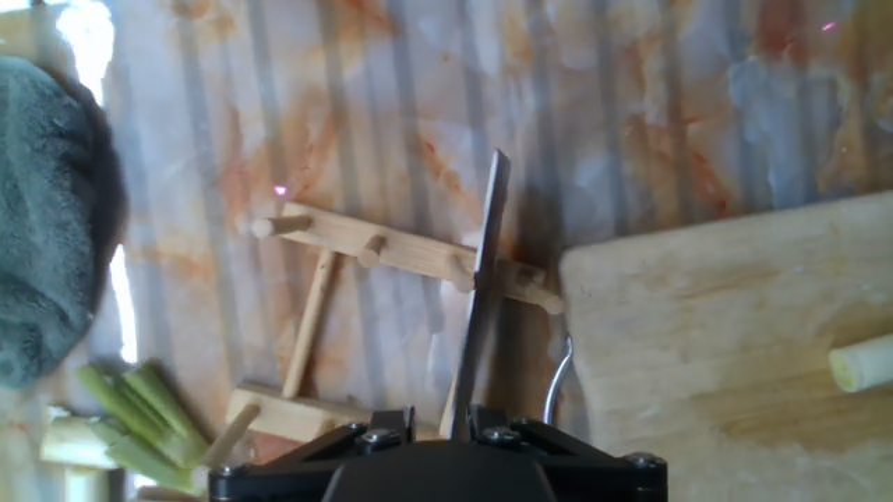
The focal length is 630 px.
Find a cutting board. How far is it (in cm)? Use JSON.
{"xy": [726, 321], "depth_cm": 37.1}
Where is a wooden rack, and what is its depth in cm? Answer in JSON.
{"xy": [402, 251], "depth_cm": 36.1}
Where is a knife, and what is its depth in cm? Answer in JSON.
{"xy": [479, 292], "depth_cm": 29.8}
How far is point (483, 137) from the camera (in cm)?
37.3
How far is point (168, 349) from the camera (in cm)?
36.9
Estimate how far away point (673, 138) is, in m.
0.380
